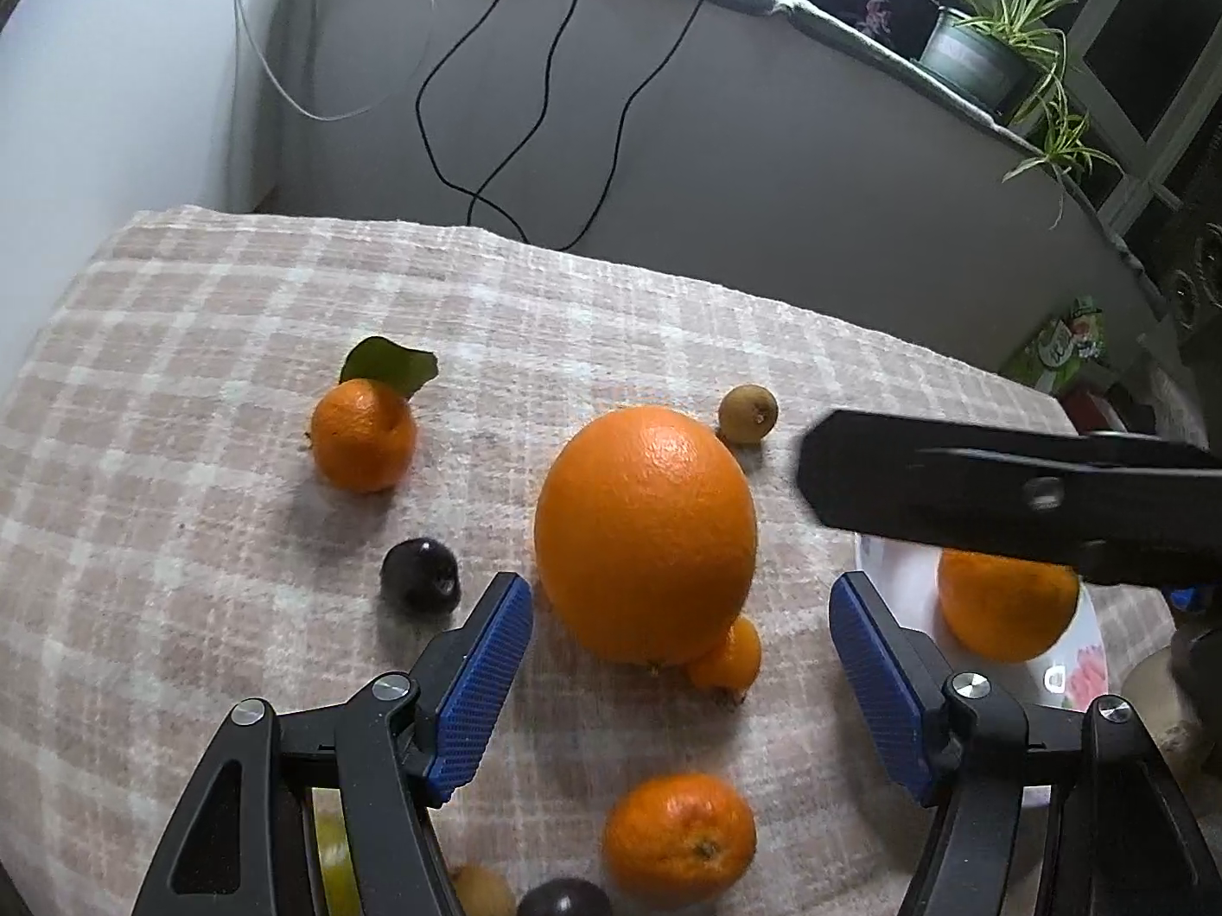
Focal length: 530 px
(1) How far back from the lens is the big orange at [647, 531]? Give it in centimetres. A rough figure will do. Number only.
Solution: 13
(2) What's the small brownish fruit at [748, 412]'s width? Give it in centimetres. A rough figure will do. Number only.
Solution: 3
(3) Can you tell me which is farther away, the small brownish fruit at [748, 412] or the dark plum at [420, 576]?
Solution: small brownish fruit
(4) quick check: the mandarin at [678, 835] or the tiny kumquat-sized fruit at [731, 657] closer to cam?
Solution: mandarin
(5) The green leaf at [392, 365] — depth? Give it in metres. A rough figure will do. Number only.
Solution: 0.16
